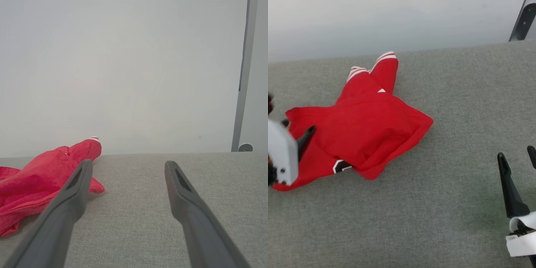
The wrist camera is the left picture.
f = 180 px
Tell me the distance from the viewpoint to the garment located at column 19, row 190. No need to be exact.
That's 10 inches.
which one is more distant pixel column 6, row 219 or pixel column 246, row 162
I'd go with pixel column 246, row 162.
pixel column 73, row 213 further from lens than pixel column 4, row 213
nope
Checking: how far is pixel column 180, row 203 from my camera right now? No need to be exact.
Maybe 3 inches.
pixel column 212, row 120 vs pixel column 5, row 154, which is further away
Probably pixel column 5, row 154.
